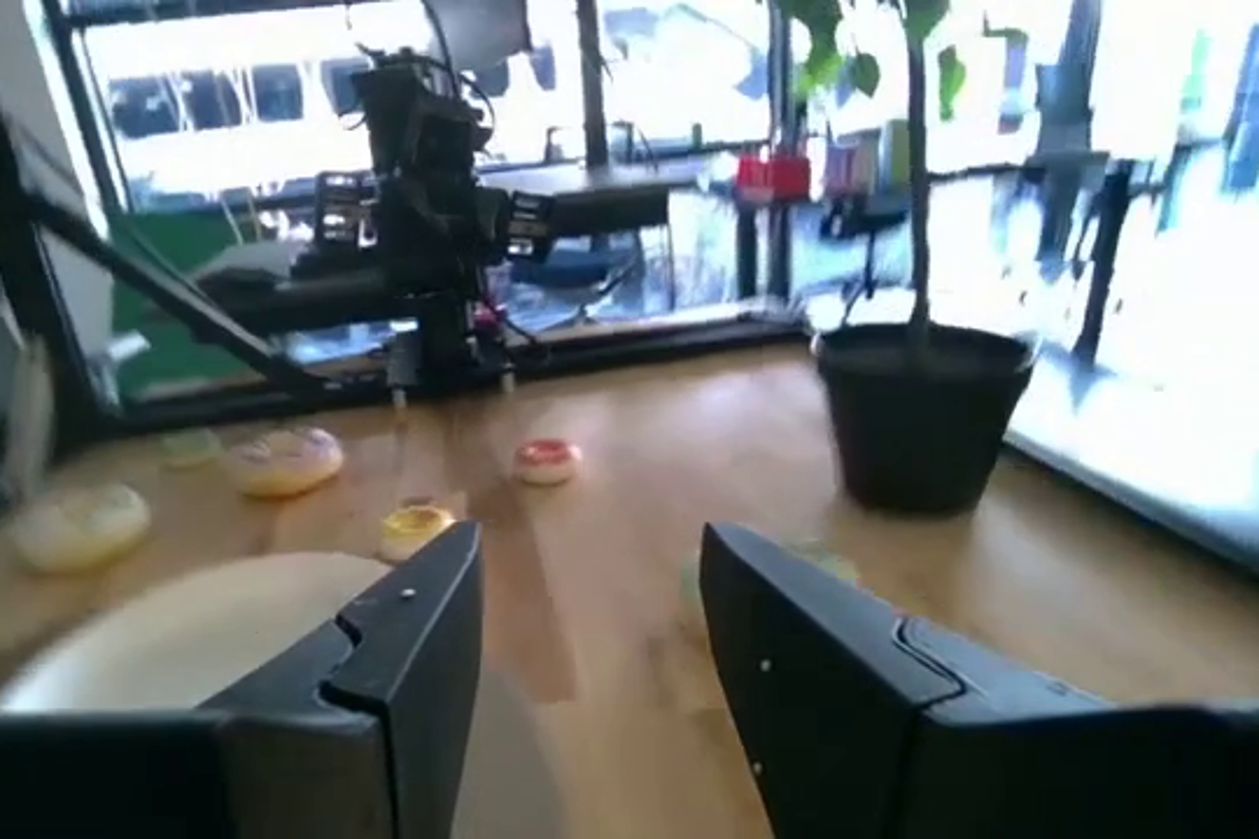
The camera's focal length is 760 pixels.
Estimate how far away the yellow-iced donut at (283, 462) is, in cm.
56.0
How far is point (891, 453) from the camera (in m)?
0.426
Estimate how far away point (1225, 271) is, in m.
2.825
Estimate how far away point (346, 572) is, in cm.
42.3
